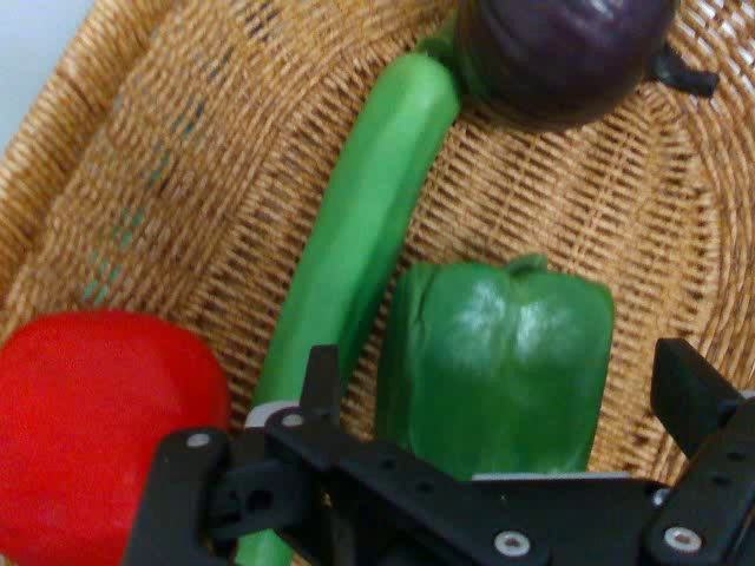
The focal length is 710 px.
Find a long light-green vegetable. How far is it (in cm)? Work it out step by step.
Position in the image: (367, 225)
Edge pixels: (317, 219), (399, 253)
Apparent size = sqrt((399 - 317)^2 + (253 - 219)^2) = 89 px
True size: about 2.8 cm
Depth = focal length * true size / apparent size = 710 * 2.8 / 89 = 22.3 cm
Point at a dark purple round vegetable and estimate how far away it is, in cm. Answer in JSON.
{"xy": [555, 53], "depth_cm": 20.4}
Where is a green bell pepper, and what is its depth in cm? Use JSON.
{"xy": [496, 355], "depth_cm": 19.5}
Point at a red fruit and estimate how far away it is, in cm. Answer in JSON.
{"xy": [100, 426], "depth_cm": 18.2}
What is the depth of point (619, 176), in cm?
25.9
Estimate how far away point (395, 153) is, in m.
0.23
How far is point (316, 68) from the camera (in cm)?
25.1
